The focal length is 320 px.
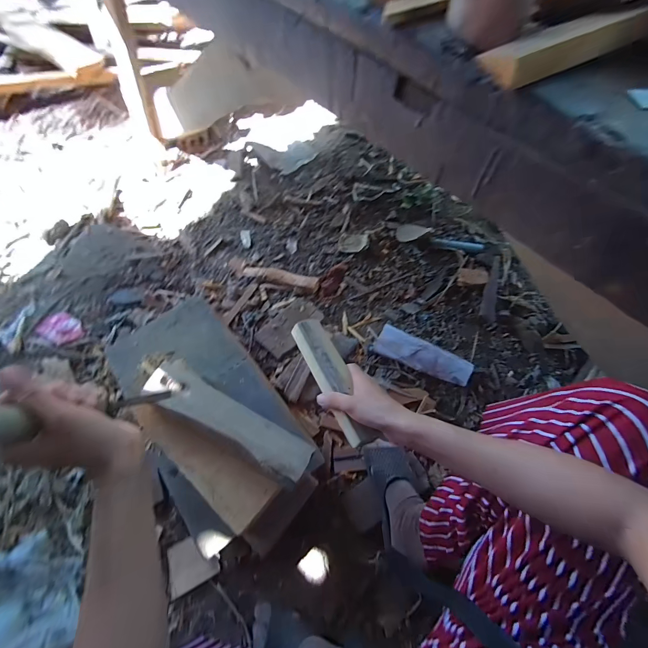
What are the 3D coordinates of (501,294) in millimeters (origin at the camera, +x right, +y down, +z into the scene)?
(506, -85, 896)

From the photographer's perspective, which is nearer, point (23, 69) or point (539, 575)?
point (539, 575)

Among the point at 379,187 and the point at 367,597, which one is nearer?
the point at 367,597

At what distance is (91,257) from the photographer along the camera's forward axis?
3.048ft

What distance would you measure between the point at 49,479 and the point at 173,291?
48.0cm

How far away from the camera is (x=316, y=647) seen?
0.507 m

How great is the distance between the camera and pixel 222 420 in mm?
480

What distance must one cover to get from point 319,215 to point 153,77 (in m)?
0.714

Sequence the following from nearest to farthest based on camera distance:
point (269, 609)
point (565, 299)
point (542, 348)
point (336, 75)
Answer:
point (336, 75) < point (565, 299) < point (269, 609) < point (542, 348)

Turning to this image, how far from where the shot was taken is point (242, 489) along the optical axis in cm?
48.7

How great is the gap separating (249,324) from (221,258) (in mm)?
255

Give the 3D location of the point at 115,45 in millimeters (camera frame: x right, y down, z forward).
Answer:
(-778, -1040, 1204)

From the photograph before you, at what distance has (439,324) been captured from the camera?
85.5 centimetres

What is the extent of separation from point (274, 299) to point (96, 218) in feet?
2.042

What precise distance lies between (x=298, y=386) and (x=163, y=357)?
0.940 ft

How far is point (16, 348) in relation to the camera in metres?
0.827

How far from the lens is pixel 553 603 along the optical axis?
1.123 feet

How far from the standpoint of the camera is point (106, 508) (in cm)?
29.3

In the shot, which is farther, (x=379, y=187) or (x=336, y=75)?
(x=379, y=187)

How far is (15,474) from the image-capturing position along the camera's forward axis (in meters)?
0.676

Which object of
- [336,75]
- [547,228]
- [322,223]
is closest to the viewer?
[547,228]

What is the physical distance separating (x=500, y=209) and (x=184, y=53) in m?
1.414

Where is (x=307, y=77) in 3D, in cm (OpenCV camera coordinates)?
(-2.5, -38.2, 48.9)
